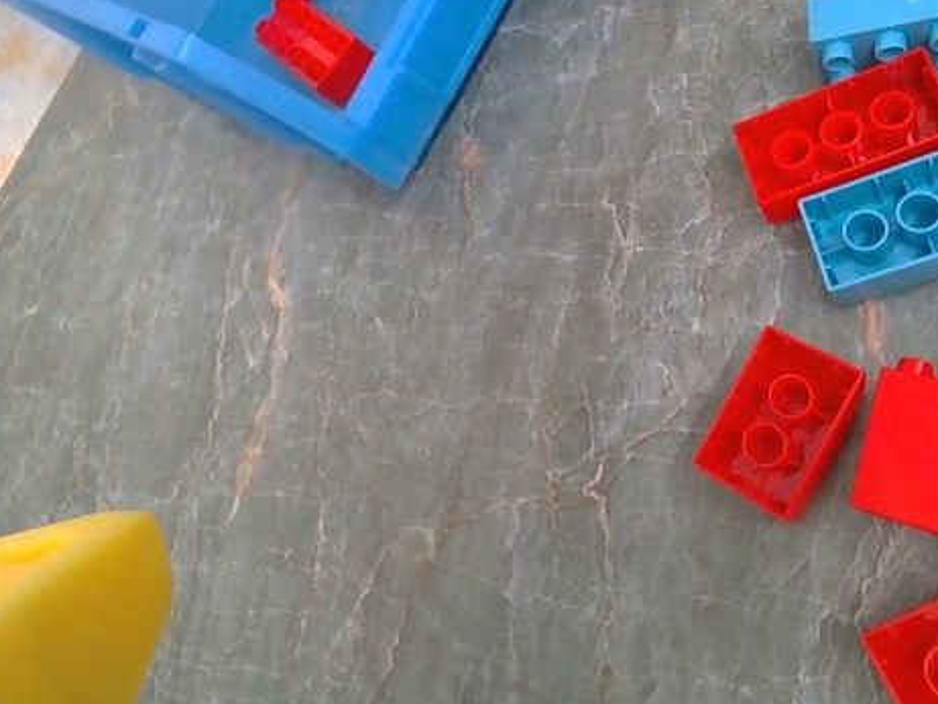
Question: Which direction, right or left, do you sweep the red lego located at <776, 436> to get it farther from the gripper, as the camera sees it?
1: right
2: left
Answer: 1

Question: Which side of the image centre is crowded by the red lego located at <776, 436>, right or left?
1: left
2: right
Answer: 2

